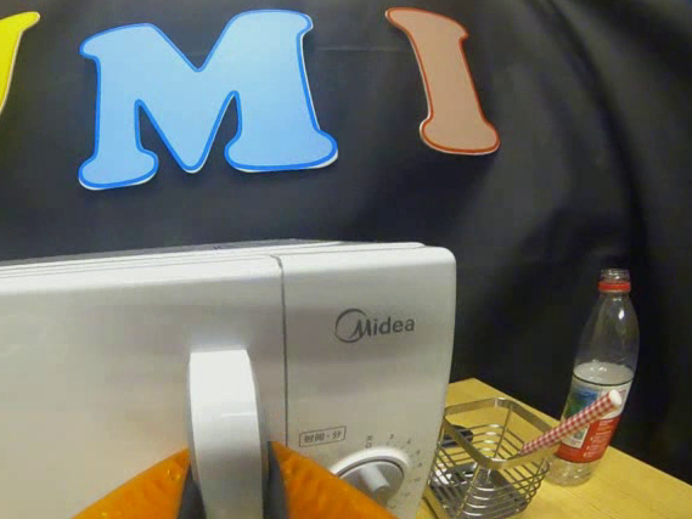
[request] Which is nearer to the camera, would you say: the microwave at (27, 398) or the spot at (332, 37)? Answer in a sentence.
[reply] Between the spot at (332, 37) and the microwave at (27, 398), the nearer to the camera turns out to be the microwave at (27, 398).
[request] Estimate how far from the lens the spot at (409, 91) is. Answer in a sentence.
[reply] The camera's distance to the spot at (409, 91) comes out to 52.4 centimeters.
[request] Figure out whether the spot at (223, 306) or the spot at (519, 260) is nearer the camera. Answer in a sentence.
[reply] Of the two, the spot at (519, 260) and the spot at (223, 306), the one nearest the camera is the spot at (223, 306).
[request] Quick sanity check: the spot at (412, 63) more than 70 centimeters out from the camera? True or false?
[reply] false
